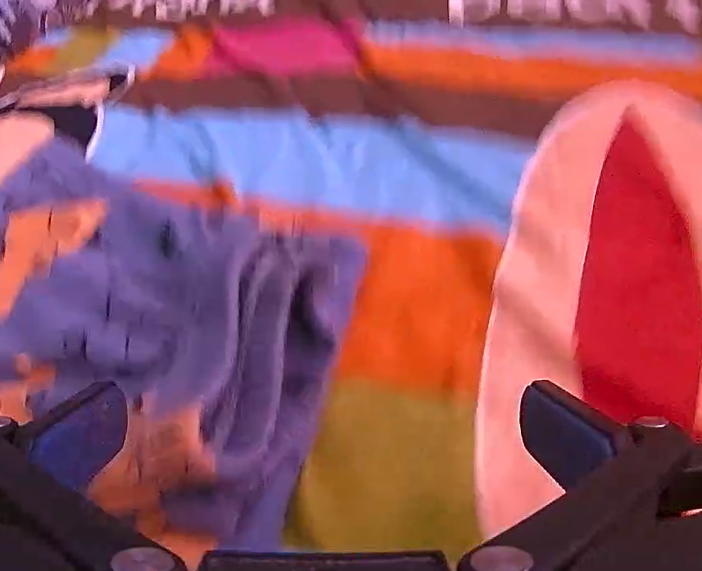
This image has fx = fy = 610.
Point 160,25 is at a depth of 55.2cm.
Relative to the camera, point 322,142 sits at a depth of 34.9cm.
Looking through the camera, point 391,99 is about 37.4cm away.
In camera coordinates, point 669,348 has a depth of 21.3cm.
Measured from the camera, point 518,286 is 24.8cm away.
